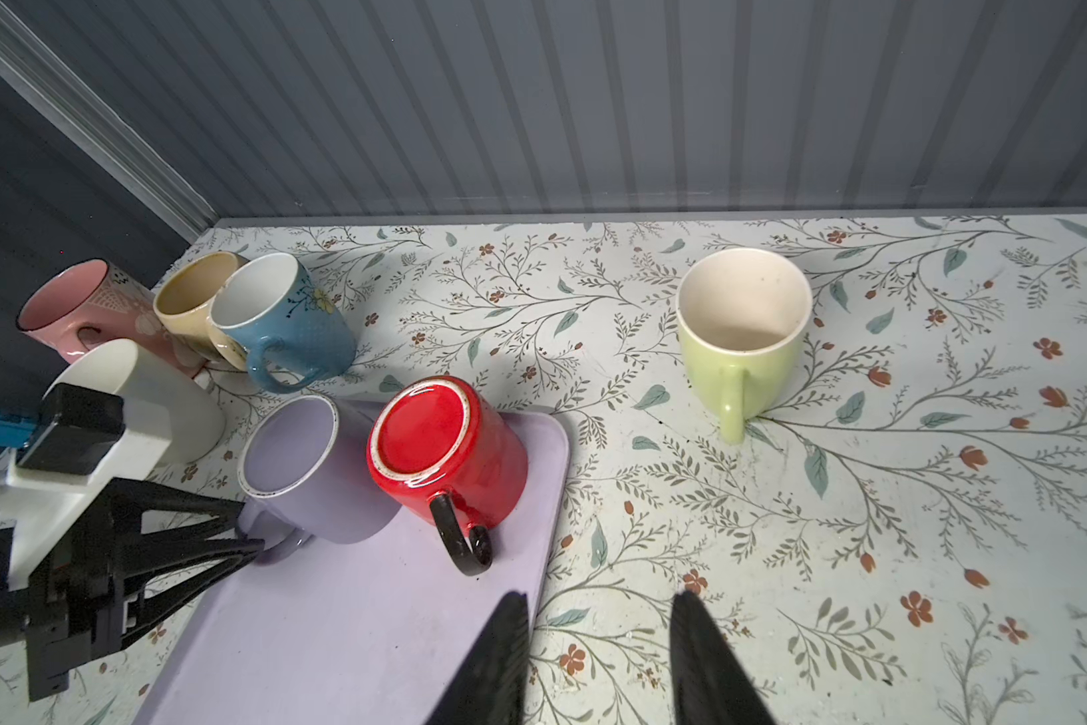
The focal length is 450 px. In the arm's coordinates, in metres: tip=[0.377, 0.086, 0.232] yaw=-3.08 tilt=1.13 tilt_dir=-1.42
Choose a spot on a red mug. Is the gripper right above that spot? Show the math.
Red mug: pixel (442, 447)
Going straight down, the gripper lands at: (665, 685)
Error right in the image: about -0.124 m
Error up in the image: about 0.116 m
Image right, in the arm's axes = (cos(yaw), sin(yaw)) = (cos(-3.08), sin(-3.08)) = (-0.998, -0.062)
Image up, in the arm's axes = (-sin(yaw), cos(yaw)) = (0.062, -0.998)
Move = error right * image right + error up * image up = -0.124 * (-0.998, -0.062) + 0.116 * (0.062, -0.998) = (0.131, -0.108) m
New position = tip + move = (0.377, 0.086) + (0.131, -0.108) = (0.508, -0.022) m
Distance to move = sqrt(0.131^2 + (-0.108)^2) = 0.170 m
Lined up (within 0.02 m)? 0.170 >= 0.02, so no
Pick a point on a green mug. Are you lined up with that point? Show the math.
Green mug: pixel (742, 330)
Going straight down, the gripper lands at: (665, 685)
Error right in the image: about 0.083 m
Error up in the image: about 0.213 m
Image right, in the arm's axes = (cos(yaw), sin(yaw)) = (cos(-3.08), sin(-3.08)) = (-0.998, -0.062)
Image up, in the arm's axes = (-sin(yaw), cos(yaw)) = (0.062, -0.998)
Move = error right * image right + error up * image up = 0.083 * (-0.998, -0.062) + 0.213 * (0.062, -0.998) = (-0.070, -0.218) m
New position = tip + move = (0.377, 0.086) + (-0.070, -0.218) = (0.307, -0.132) m
Distance to move = sqrt((-0.070)^2 + (-0.218)^2) = 0.229 m
Lined up (within 0.02 m)? 0.229 >= 0.02, so no
